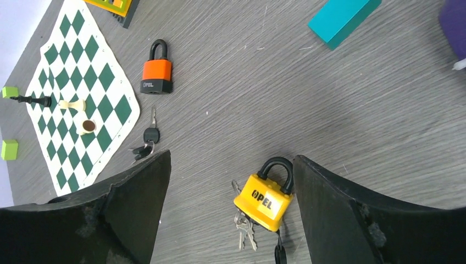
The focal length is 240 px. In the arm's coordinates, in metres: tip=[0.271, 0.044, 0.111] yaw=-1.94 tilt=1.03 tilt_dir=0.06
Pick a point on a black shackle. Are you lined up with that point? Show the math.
Black shackle: at (277, 160)
Spot straight below the gripper: (288, 151)
Offset right in the image: about -0.006 m
Offset up in the image: about -0.009 m
Image right, in the arm's axes = (cos(yaw), sin(yaw)) = (cos(-1.94), sin(-1.94)) = (-0.361, -0.933)
Image up, in the arm's axes = (-sin(yaw), cos(yaw)) = (0.933, -0.361)
Move = offset right * image right + offset up * image up = -0.006 * (-0.361, -0.933) + (-0.009) * (0.933, -0.361) = (-0.006, 0.009) m
Goal = tip + move = (0.271, 0.044) + (-0.006, 0.009) = (0.265, 0.053) m
Distance to move = sqrt((-0.006)^2 + 0.009^2) = 0.011 m
Lined up (within 0.02 m)? 0.011 < 0.02, so yes
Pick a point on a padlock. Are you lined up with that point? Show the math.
Padlock: at (156, 82)
Spot straight below the gripper: (288, 151)
Offset right in the image: about -0.164 m
Offset up in the image: about 0.081 m
Image right, in the arm's axes = (cos(yaw), sin(yaw)) = (cos(-1.94), sin(-1.94)) = (-0.361, -0.933)
Image up, in the arm's axes = (-sin(yaw), cos(yaw)) = (0.933, -0.361)
Move = offset right * image right + offset up * image up = -0.164 * (-0.361, -0.933) + 0.081 * (0.933, -0.361) = (0.135, 0.124) m
Goal = tip + move = (0.271, 0.044) + (0.135, 0.124) = (0.406, 0.168) m
Distance to move = sqrt(0.135^2 + 0.124^2) = 0.183 m
Lined up (within 0.02 m)? 0.183 >= 0.02, so no
